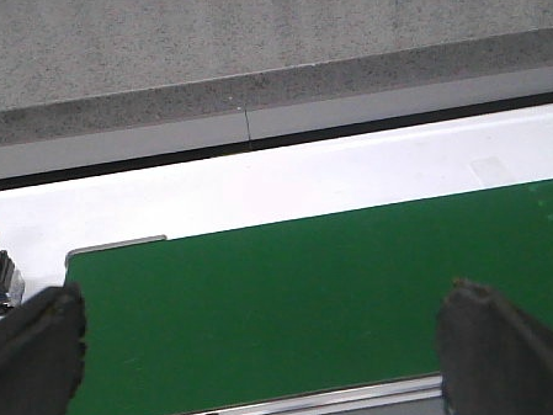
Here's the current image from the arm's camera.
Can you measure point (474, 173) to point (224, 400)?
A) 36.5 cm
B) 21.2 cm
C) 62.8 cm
A
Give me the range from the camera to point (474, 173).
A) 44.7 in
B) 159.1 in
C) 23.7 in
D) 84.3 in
C
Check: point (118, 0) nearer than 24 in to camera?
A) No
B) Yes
A
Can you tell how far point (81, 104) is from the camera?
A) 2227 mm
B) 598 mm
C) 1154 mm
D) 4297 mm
B
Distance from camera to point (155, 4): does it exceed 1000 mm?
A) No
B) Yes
A
